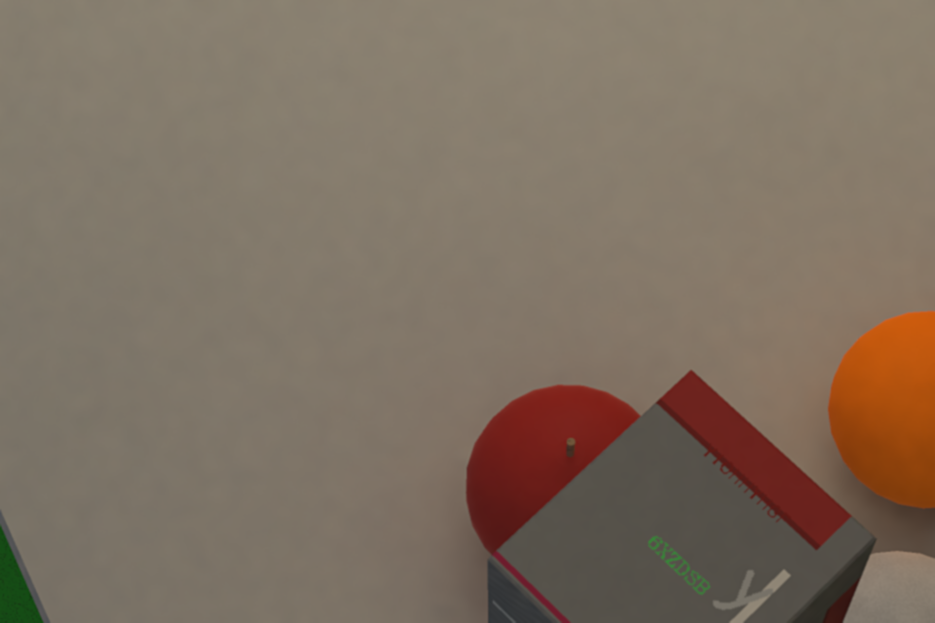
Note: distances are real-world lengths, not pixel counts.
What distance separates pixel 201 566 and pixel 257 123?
6.49 inches

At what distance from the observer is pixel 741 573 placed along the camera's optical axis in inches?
24.55

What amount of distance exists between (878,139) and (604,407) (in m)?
0.168

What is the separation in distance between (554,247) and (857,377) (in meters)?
0.126

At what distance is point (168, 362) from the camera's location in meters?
0.883

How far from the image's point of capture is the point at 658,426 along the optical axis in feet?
2.097

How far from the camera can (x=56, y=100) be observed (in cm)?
92.5

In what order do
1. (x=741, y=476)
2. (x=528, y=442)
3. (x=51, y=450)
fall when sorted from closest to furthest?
(x=741, y=476), (x=528, y=442), (x=51, y=450)

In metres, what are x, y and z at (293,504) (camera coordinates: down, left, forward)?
(0.064, 0.058, 0.862)

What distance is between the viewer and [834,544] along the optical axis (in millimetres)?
626

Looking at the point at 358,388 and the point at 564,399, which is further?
the point at 358,388

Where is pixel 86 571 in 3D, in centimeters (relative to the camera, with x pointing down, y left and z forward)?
(8.5, 12.5, 85.3)

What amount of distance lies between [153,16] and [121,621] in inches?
8.94

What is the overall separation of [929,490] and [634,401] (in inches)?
4.24

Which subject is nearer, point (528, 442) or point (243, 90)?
point (528, 442)

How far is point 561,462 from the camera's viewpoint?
802mm

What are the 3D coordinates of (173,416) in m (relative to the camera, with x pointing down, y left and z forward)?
(0.035, 0.099, 0.875)

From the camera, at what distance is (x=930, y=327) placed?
826 mm

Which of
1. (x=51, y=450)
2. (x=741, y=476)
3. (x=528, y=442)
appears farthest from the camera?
(x=51, y=450)

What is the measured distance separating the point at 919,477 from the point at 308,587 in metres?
0.201

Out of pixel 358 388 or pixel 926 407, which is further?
pixel 358 388

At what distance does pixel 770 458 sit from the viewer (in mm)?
636

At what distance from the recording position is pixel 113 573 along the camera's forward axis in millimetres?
853
